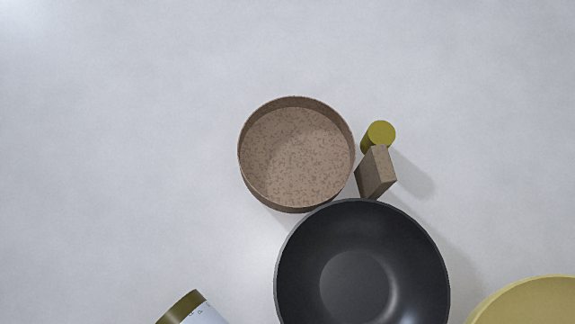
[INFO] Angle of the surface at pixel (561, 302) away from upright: 47 deg
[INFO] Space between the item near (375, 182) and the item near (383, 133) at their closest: 0.6 inches
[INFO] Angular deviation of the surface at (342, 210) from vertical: 34 deg
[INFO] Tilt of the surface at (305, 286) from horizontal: 32 deg
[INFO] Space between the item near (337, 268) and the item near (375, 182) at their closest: 0.2 inches
